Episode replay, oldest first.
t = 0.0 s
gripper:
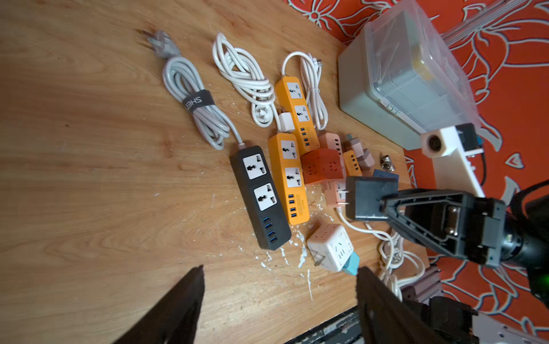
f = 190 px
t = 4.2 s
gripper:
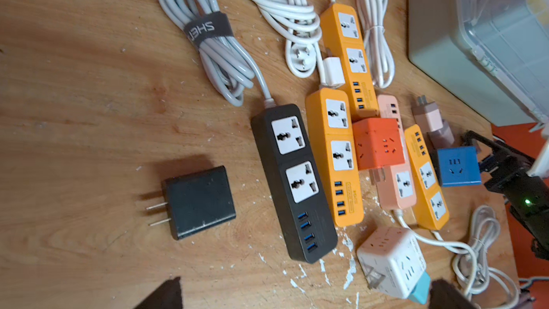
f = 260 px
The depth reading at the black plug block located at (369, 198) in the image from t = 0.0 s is 217 mm.
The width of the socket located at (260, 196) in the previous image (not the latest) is 55 mm.
